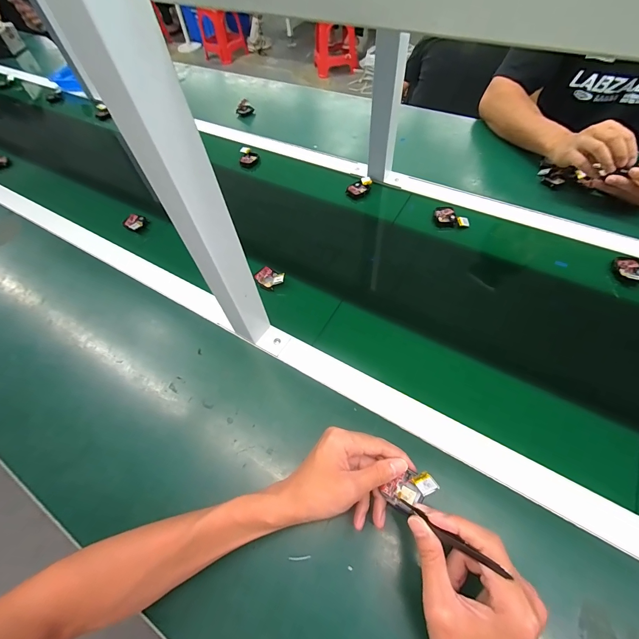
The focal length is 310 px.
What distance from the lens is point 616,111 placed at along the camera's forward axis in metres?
0.698

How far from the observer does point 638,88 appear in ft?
2.152

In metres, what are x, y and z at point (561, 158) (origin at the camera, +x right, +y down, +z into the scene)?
(0.446, -0.298, 0.580)

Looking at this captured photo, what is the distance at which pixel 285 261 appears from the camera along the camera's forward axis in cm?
59.2

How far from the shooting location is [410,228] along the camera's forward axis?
59.6 cm

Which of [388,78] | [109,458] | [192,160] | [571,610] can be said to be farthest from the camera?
[388,78]

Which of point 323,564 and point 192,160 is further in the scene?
point 323,564

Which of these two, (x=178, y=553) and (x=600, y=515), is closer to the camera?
(x=178, y=553)

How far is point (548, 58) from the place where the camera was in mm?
681

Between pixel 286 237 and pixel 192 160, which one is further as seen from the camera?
pixel 286 237

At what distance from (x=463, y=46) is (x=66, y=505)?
1.961 m

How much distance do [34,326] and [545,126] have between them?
39.34 inches

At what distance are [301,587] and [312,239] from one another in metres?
0.511

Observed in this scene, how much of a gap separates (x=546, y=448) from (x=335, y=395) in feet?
0.835

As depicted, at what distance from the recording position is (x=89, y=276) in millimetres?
543

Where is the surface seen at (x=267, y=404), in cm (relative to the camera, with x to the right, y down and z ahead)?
(-7.0, 11.4, 41.9)

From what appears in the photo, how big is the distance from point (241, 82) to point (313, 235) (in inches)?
29.80

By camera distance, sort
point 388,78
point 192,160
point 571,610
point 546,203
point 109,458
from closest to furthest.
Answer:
point 192,160 < point 571,610 < point 109,458 < point 388,78 < point 546,203

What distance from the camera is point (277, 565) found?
329mm

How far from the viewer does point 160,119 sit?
217mm

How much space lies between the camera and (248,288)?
394 millimetres

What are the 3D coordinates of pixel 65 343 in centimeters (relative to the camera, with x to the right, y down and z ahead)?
(-40.0, 3.8, 49.6)

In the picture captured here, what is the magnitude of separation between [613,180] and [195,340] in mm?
736
